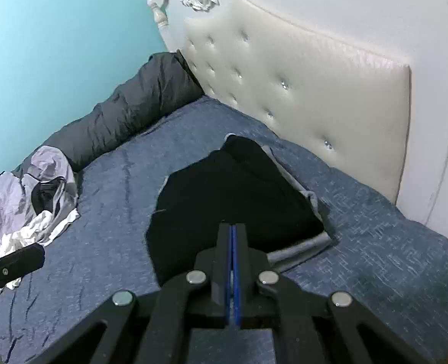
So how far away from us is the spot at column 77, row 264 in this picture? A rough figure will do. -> about 48 cm
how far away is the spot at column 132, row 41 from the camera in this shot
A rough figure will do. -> about 99 cm
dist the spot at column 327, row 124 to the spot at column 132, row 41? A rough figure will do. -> about 110 cm
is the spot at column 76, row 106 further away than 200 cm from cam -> nope
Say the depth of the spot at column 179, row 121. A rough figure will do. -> about 84 cm
